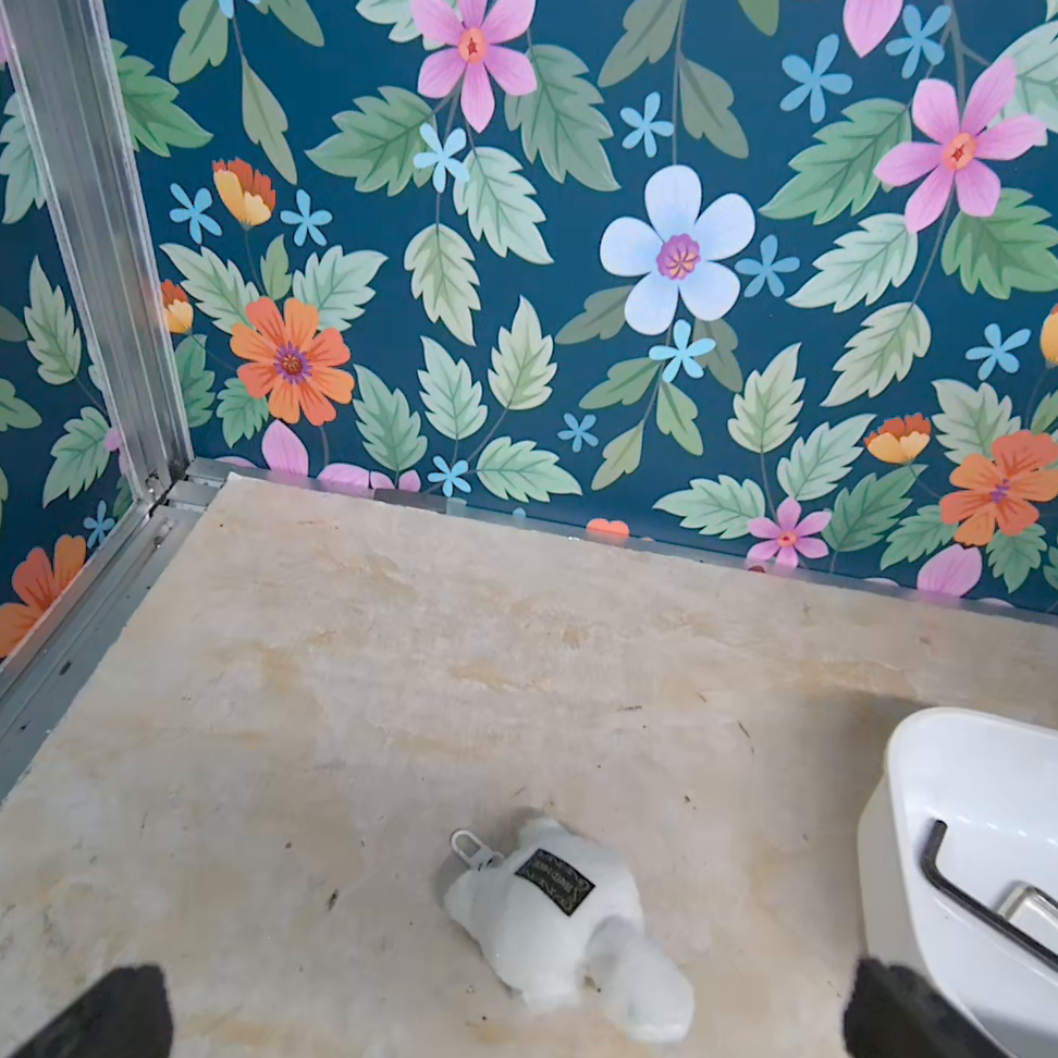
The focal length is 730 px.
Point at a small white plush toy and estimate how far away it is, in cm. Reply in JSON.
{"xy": [545, 903], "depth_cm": 29.0}
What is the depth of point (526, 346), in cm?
47.5
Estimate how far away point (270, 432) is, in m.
0.54
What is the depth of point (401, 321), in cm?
47.7
